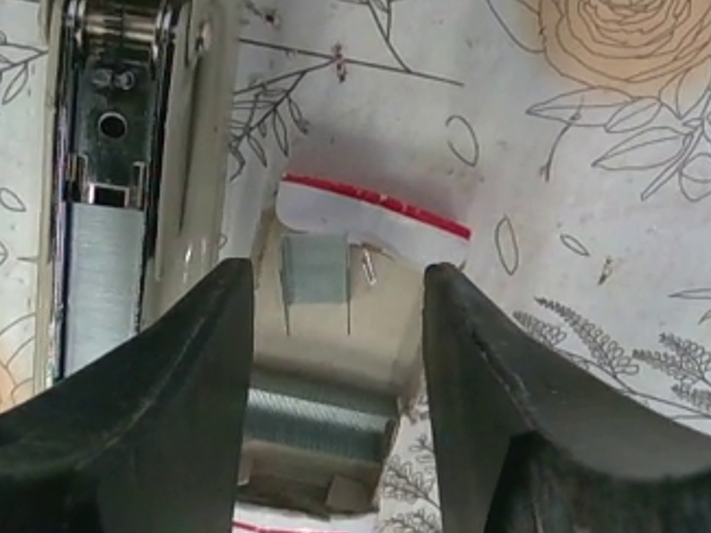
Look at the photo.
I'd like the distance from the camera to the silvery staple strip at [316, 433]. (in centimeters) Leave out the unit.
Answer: 18.7
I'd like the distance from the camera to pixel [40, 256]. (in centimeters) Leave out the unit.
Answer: 16.8
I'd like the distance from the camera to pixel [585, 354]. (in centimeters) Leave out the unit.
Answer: 18.7
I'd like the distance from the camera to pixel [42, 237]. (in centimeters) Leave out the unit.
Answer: 16.7
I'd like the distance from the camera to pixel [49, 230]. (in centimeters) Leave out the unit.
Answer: 14.4
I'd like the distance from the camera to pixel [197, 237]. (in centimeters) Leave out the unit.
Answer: 15.7
